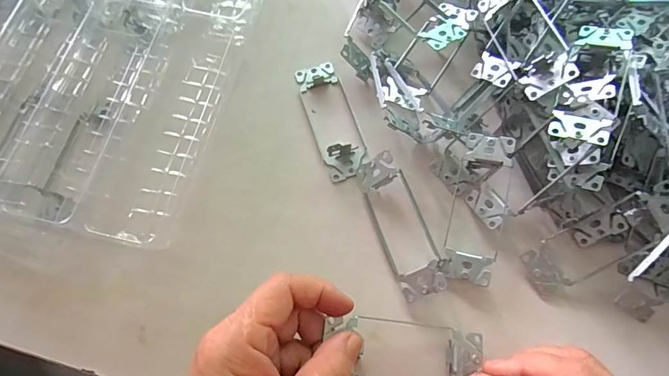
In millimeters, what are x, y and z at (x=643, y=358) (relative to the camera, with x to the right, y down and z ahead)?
(203, 112, 274)

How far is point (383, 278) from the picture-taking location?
0.972 ft

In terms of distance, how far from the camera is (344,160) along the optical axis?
1.075 ft

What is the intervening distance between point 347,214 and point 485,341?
0.420ft

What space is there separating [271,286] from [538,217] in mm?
207

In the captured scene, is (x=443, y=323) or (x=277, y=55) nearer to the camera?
(x=443, y=323)

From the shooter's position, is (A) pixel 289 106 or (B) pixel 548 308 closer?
(B) pixel 548 308

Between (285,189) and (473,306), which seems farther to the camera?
(285,189)

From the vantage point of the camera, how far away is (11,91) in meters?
0.310

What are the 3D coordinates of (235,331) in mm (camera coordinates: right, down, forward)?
(-52, 75, 218)

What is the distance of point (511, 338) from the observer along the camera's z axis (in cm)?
27.9

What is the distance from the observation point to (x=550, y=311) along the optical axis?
28.8 cm

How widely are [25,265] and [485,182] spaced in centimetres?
33.8

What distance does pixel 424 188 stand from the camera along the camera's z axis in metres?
0.322

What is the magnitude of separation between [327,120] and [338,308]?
15.7cm

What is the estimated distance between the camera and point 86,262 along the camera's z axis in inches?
11.65

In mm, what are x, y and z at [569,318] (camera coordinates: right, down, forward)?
(162, 90, 286)

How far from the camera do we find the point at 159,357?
278 mm

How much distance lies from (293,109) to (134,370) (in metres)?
0.220

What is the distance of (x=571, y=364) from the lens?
21.8 cm

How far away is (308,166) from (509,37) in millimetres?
186
